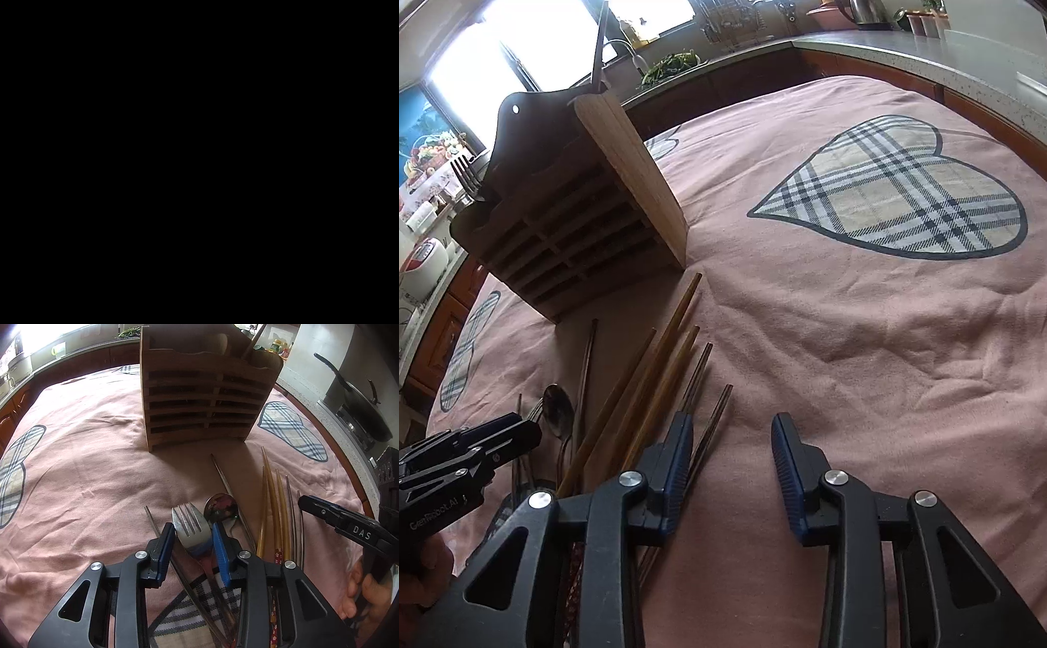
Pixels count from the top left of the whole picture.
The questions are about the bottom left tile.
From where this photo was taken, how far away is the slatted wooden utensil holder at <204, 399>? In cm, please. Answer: 13.4 centimetres
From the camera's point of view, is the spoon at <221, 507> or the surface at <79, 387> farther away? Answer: the surface at <79, 387>
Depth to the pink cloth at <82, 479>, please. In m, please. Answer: 0.136 metres
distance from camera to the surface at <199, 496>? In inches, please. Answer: 5.9 inches
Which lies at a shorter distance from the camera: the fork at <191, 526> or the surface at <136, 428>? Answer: the fork at <191, 526>
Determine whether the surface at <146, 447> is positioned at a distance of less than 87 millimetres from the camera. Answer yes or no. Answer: no
